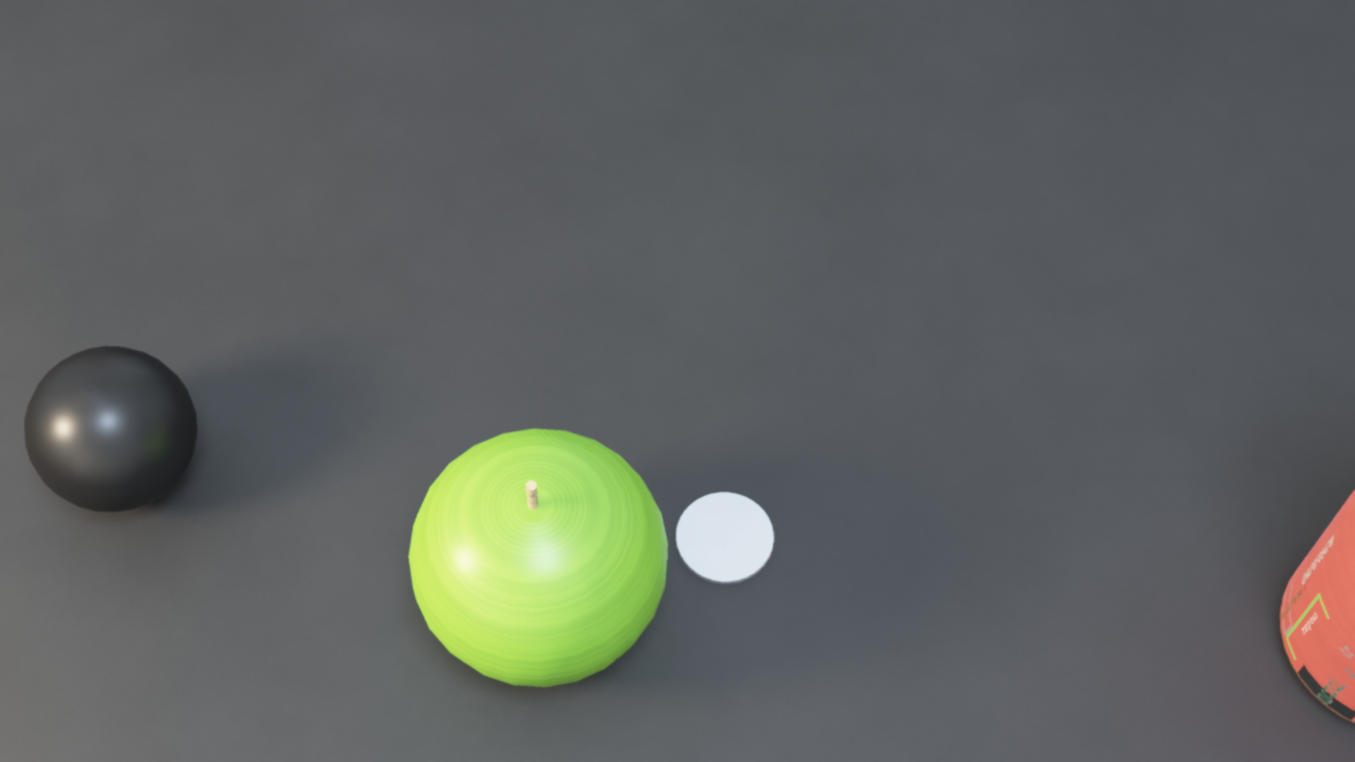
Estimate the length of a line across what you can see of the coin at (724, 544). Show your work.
True size: about 2.5 cm
Edge pixels: (724, 492), (724, 583)
Size in the image = 583 - 492 = 91 px
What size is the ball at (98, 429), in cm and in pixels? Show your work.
True size: about 4.2 cm
Edge pixels: (24, 429), (196, 429)
Size in the image = 196 - 24 = 172 px
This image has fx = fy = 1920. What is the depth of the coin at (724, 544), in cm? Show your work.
Depth = focal length * true size / size in the image = 1920 * 2.5 / 91 = 52.7 cm
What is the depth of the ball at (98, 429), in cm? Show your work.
Depth = focal length * true size / size in the image = 1920 * 4.2 / 172 = 46.9 cm
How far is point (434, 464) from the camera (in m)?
0.515
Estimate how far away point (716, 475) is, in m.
0.515
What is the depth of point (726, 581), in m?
0.498
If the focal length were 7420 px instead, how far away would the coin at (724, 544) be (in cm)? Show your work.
Depth = focal length * true size / size in the image = 7420 * 2.5 / 91 = 203.8 cm
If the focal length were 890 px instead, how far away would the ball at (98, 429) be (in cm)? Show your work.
Depth = focal length * true size / size in the image = 890 * 4.2 / 172 = 21.7 cm
